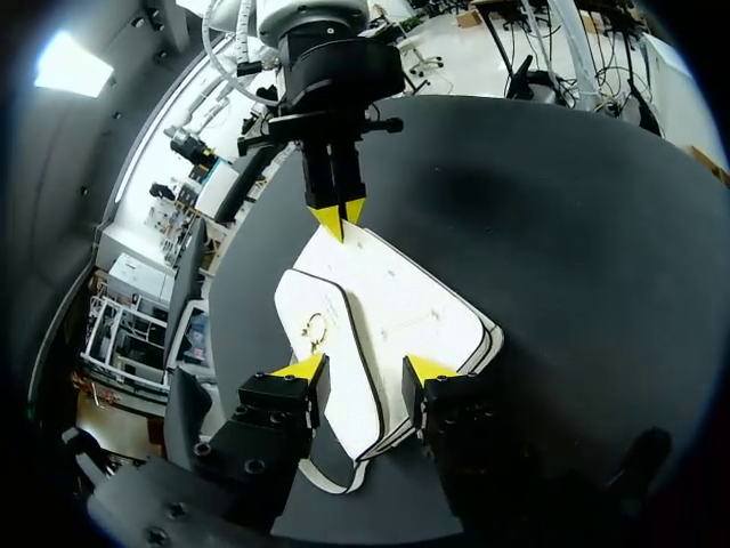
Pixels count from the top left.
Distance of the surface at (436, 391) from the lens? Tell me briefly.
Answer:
The depth at the surface at (436, 391) is 7.7 centimetres.
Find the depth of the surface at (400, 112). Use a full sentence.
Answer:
The surface at (400, 112) lies at roughly 35.6 centimetres from the camera.
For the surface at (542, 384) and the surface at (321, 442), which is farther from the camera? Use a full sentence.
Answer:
Comparing how far the surface at (542, 384) and the surface at (321, 442) are from the camera, the farther is the surface at (321, 442).
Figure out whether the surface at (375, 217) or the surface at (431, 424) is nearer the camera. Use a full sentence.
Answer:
Comparing the surface at (431, 424) and the surface at (375, 217), the smaller distance from the camera belongs to the surface at (431, 424).
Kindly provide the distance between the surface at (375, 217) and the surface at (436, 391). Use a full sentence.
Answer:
Measured in 3D, the distance from the surface at (375, 217) to the surface at (436, 391) is 23.7 centimetres.
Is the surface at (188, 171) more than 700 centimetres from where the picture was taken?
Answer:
No
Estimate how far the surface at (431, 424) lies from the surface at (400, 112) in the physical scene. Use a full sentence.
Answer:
As the crow flies, the surface at (400, 112) to the surface at (431, 424) is 44.2 centimetres.
